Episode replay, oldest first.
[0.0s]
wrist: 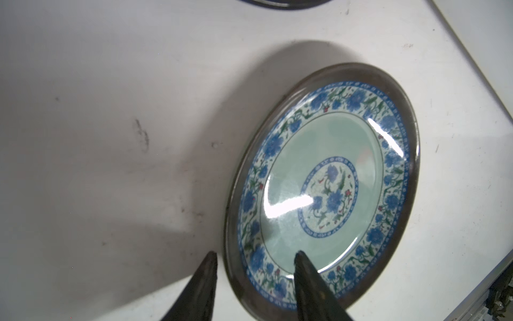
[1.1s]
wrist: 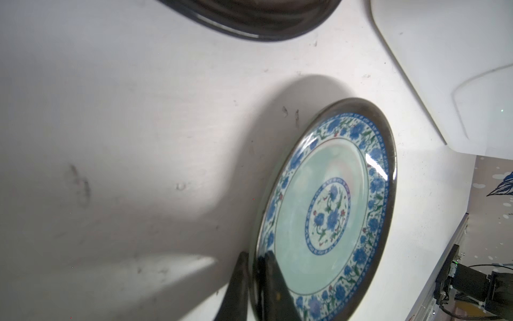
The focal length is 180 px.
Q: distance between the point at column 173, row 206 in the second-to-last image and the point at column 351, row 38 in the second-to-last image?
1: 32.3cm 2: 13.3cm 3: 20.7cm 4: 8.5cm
2: 13.3cm
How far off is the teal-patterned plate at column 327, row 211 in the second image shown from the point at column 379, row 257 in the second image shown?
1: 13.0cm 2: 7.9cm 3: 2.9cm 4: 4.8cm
2: 7.9cm
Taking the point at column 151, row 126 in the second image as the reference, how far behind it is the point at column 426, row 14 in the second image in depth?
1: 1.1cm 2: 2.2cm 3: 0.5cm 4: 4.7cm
4: 4.7cm
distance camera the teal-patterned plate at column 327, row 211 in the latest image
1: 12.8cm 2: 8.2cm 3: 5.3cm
1: 12.8cm
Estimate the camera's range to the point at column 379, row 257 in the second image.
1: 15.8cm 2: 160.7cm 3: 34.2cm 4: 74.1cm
1: 15.8cm
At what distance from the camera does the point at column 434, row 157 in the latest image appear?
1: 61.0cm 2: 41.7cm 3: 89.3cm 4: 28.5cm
4: 28.5cm
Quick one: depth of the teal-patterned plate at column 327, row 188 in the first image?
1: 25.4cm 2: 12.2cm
2: 12.2cm
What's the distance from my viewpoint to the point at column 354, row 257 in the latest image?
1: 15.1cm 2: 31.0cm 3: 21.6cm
1: 15.1cm
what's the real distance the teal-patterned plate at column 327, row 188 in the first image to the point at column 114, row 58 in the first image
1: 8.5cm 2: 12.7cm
2: 12.7cm
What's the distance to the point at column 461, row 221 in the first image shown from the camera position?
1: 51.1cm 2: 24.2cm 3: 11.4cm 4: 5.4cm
2: 24.2cm
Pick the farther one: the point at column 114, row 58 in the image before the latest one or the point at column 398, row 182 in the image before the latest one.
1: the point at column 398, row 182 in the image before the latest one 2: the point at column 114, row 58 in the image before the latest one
1: the point at column 398, row 182 in the image before the latest one
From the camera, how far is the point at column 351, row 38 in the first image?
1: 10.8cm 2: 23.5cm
1: 10.8cm
